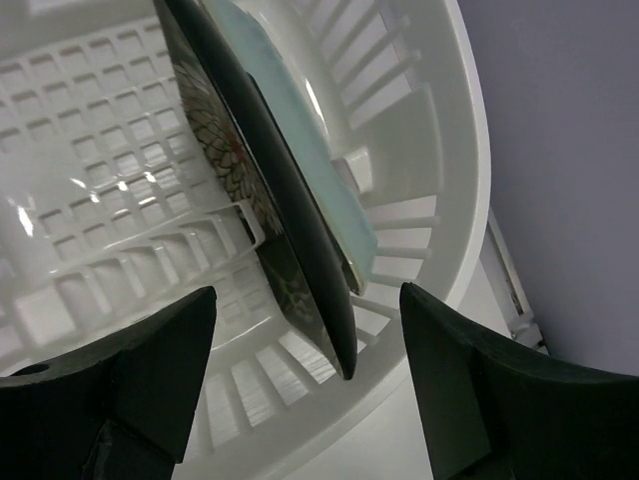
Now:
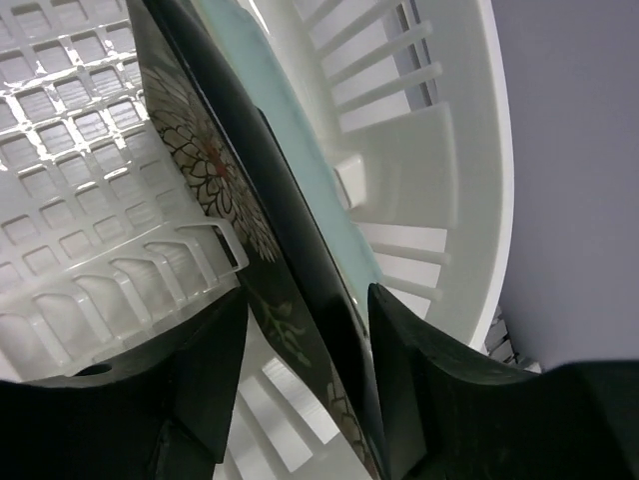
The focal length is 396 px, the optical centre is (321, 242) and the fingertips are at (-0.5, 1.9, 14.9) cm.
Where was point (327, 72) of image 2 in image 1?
[337, 79]
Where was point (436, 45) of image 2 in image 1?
[414, 35]
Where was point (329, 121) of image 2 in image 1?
[342, 124]
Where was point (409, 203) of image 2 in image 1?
[406, 180]
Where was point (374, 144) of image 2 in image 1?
[377, 135]
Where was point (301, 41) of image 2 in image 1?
[314, 56]
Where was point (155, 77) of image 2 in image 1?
[183, 72]
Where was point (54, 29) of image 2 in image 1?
[118, 57]
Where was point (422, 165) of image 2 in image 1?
[414, 143]
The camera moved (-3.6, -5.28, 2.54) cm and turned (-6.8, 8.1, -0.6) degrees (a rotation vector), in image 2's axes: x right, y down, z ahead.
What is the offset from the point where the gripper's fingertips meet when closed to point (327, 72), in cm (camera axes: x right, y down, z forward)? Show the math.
Match in image 1: (337, 79)
Lens distortion: small
Corrected for the turn = (337, 79) rotated by (6.8, -8.1, 0.6) degrees = (282, 20)
Disparity in y = 20 − 72 = -52 px
Pixels from centre = 20 − 242 = -222 px
Depth = (focal length × move down − pixels from centre × move ahead) ÷ disparity = (396 × (-5.28) − (-222) × 2.54) ÷ (-52) = (-2090.88 − (-563.88)) ÷ (-52) = -1527 ÷ (-52) = 29.4 cm
Right of the camera = (x − centre x) × depth ÷ focal length = (327 − 321) × 29.4 ÷ 396 = 0.4 cm
Down from the camera = (y − centre y) × depth ÷ focal length = (72 − 242) × 29.4 ÷ 396 = -12.6 cm
From the fingertips = (right, down, depth) − fingertips = (0.4, -12.6, 29.4) − (-0.5, 1.9, 14.9) = (0.9, -14.5, 14.5) cm
If I closed now, would that point be between the fingertips? no
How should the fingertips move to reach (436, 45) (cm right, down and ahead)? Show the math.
Match in image 1: (414, 35)
Lens distortion: small
Corrected for the turn = (414, 35) rotated by (6.8, -8.1, 0.6) degrees = (363, -22)
Disparity in x = 363 − 436 = -73 px
Pixels from centre = 363 − 321 = 42 px
Depth = (focal length × move right − pixels from centre × move ahead) ÷ disparity = (396 × (-3.6) − 42 × 2.54) ÷ (-73) = (-1425.6 − 106.68) ÷ (-73) = -1532.28 ÷ (-73) = 21.0 cm
Right of the camera = (x − centre x) × depth ÷ focal length = (436 − 321) × 21.0 ÷ 396 = 6.1 cm
Down from the camera = (y − centre y) × depth ÷ focal length = (45 − 242) × 21.0 ÷ 396 = -10.4 cm
From the fingertips = (right, down, depth) − fingertips = (6.1, -10.4, 21.0) − (-0.5, 1.9, 14.9) = (6.6, -12.3, 6.1) cm
If I closed now, would that point be between the fingertips? no
